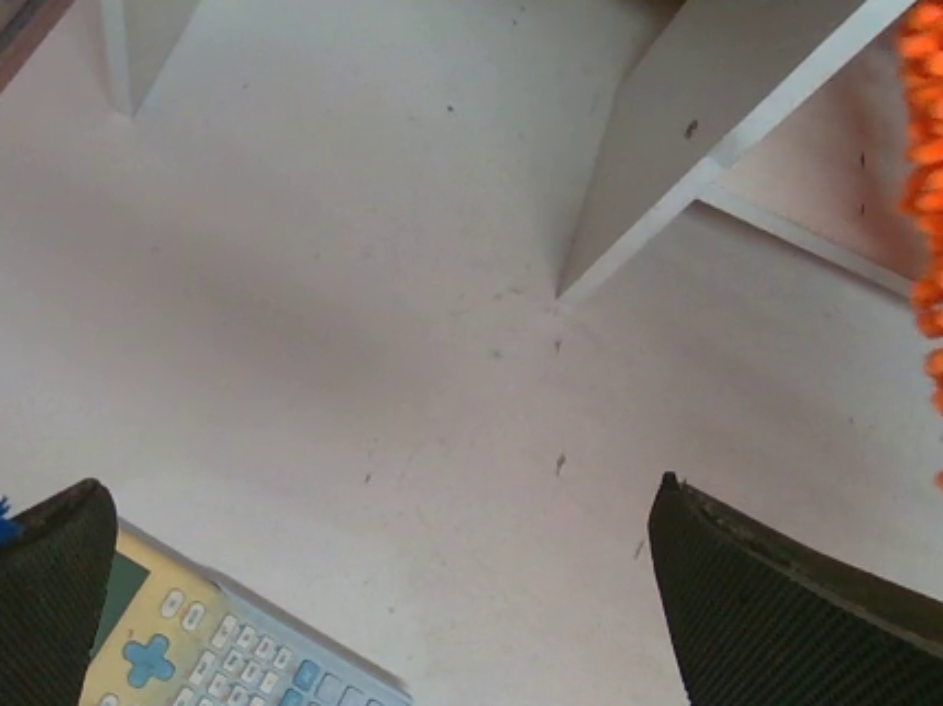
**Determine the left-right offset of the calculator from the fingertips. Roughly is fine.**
left: 7 cm

